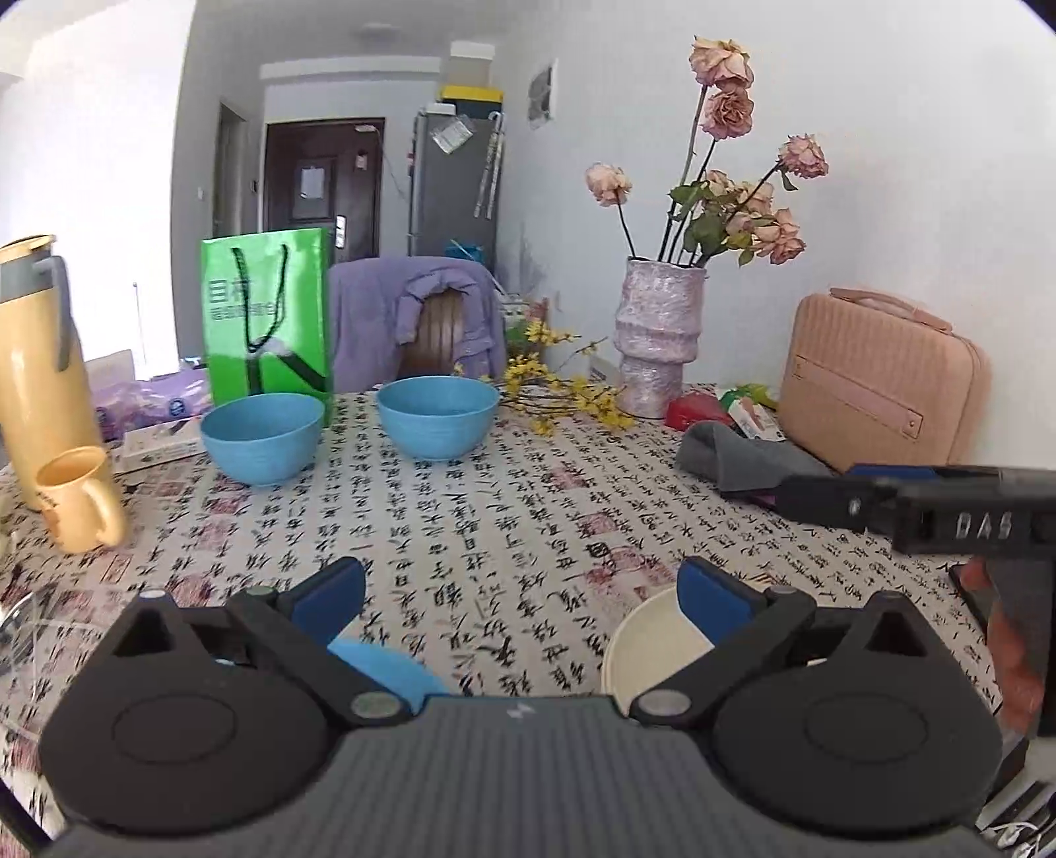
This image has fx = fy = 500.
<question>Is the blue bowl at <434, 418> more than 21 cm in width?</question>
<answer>No</answer>
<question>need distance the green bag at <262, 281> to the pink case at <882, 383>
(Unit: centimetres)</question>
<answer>79.7 cm</answer>
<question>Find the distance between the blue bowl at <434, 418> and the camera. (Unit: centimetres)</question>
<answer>51.3 cm</answer>
